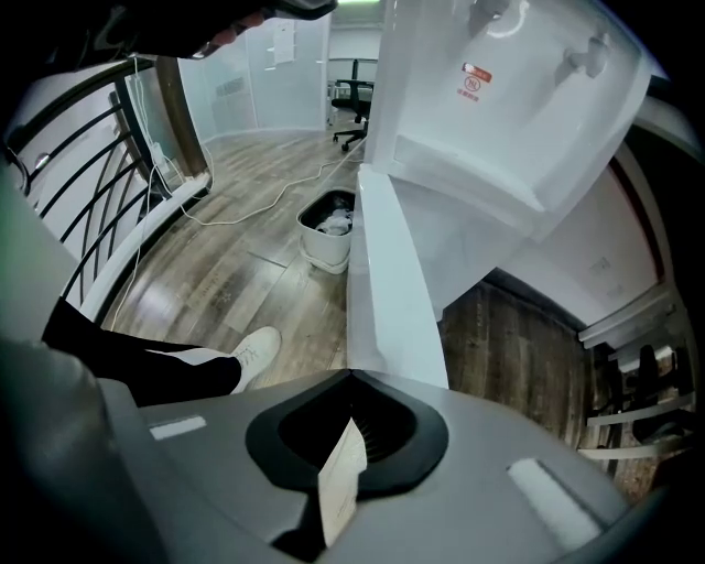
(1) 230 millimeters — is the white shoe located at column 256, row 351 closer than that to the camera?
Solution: no
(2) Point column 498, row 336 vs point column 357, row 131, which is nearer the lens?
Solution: Going with point column 498, row 336.
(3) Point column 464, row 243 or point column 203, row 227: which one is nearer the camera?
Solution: Point column 464, row 243 is nearer the lens.
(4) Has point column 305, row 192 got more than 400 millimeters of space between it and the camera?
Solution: yes
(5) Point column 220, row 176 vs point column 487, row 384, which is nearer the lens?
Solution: I'd say point column 487, row 384.
